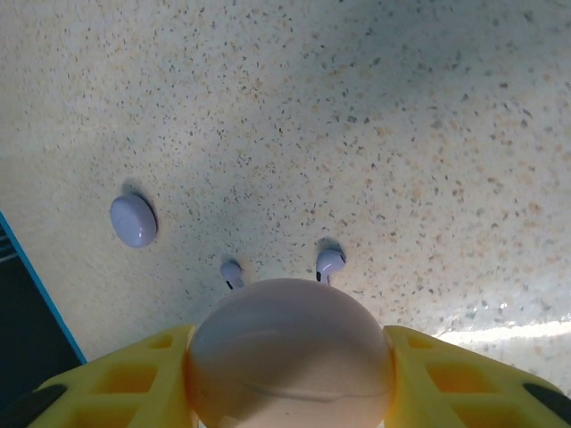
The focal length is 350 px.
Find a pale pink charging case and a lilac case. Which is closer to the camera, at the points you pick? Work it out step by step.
Pale pink charging case: pixel (290, 352), depth ~ 7.4 cm
Lilac case: pixel (134, 220), depth ~ 29.2 cm
Depths: 7.4 < 29.2
Answer: pale pink charging case
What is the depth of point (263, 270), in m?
0.25
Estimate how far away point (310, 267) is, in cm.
22.2
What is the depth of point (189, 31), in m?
0.21
